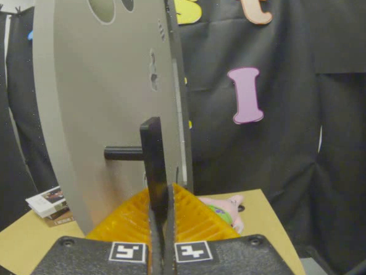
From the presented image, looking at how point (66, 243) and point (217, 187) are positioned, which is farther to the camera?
point (217, 187)

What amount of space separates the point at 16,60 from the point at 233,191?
1607mm

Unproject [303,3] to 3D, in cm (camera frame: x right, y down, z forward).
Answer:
(70.8, -79.3, 71.4)

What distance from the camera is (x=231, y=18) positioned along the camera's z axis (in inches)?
33.94

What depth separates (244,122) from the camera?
101.8 cm

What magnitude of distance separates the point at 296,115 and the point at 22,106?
1.560m

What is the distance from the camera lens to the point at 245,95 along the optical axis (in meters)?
0.975

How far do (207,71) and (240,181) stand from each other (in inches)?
28.56

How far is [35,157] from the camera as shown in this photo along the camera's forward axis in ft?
3.234

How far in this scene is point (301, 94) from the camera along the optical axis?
36.68 inches

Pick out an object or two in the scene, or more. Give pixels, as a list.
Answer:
- grey cabinet door (102,88)
- table (28,246)
- door handle (152,156)

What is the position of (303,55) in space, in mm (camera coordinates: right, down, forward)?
(669, -472, 864)

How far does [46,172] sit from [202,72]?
1111 millimetres

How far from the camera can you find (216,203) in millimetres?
750

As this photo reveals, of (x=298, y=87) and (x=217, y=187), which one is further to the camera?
(x=217, y=187)

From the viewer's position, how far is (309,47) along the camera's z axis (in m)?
0.839

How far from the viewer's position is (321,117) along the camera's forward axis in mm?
923

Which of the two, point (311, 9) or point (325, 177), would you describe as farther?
point (325, 177)
